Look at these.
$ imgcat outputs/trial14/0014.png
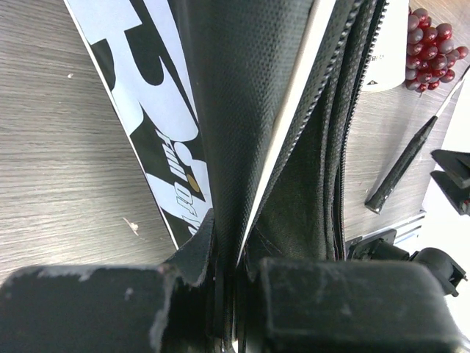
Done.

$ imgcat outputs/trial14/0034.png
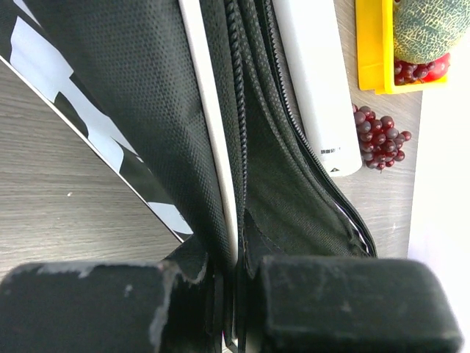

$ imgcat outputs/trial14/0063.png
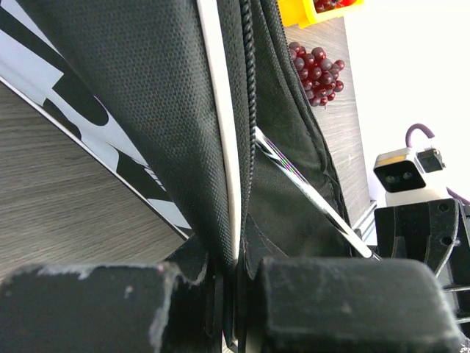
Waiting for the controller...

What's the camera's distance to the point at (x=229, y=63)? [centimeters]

7.1cm

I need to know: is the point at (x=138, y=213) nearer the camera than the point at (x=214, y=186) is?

no

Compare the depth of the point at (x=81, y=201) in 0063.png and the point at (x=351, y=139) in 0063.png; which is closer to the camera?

the point at (x=81, y=201) in 0063.png

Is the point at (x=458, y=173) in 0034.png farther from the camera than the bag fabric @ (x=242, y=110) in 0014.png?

yes

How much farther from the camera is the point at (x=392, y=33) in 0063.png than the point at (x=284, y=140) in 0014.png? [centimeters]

65.9cm

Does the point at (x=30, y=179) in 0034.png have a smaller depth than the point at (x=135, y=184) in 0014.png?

yes

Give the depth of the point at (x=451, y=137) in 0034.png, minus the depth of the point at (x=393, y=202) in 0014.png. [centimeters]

12.6cm

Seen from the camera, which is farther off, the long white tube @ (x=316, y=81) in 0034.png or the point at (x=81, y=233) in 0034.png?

the long white tube @ (x=316, y=81) in 0034.png

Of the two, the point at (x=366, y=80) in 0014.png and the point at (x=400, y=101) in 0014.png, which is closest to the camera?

the point at (x=366, y=80) in 0014.png

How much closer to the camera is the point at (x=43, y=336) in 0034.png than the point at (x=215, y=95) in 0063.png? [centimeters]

4.4cm

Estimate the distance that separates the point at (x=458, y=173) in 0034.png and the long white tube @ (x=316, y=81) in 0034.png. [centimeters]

63.2cm

